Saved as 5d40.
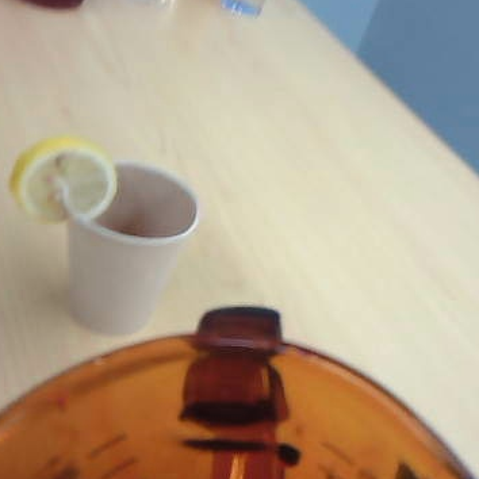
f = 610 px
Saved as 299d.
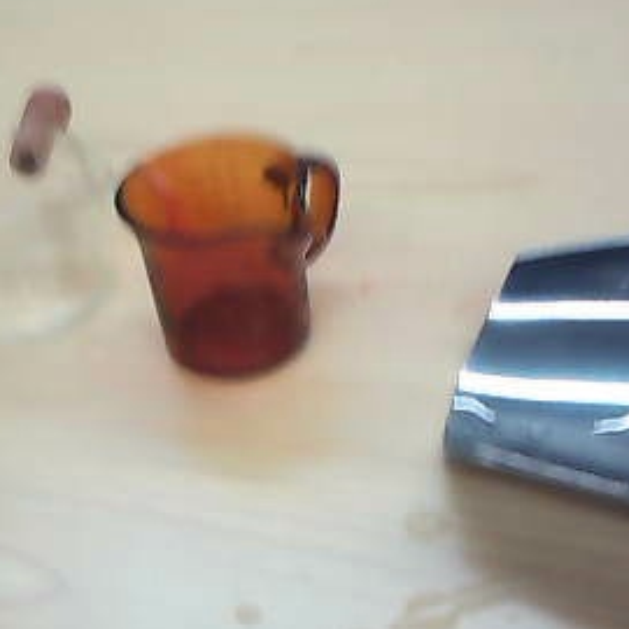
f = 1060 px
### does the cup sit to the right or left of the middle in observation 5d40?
left

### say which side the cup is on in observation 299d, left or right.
left

